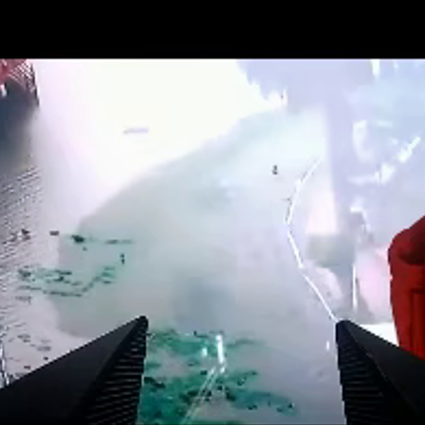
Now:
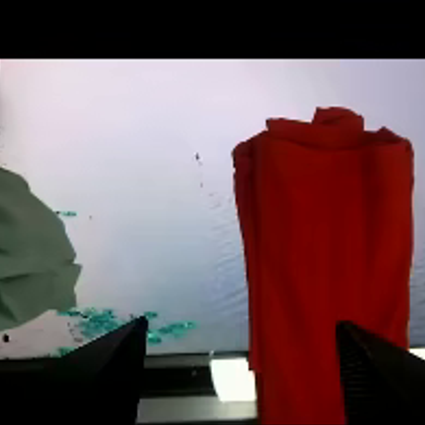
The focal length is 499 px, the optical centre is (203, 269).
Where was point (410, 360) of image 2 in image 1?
on the gripper
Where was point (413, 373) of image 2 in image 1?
on the gripper
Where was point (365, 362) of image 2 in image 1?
on the gripper
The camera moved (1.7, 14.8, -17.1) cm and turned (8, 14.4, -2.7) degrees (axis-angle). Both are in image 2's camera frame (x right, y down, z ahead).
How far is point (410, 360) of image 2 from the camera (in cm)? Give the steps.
In image 1: it moves with the camera, so can't triangulate
Depth by eye ≈ 13.6 cm
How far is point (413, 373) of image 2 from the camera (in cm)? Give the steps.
In image 1: it moves with the camera, so can't triangulate
Depth by eye ≈ 12.8 cm
